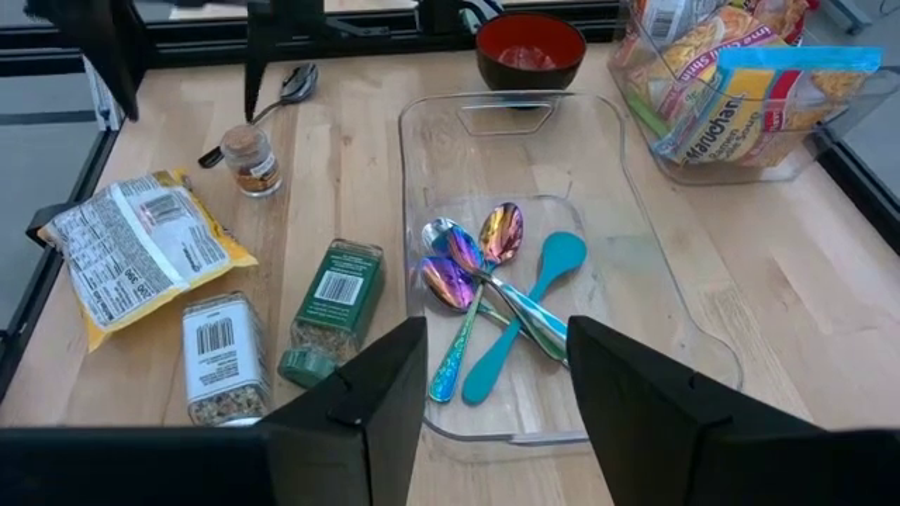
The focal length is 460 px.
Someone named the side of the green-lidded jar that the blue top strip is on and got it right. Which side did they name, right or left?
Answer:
right
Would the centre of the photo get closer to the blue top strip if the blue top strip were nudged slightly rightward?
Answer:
no
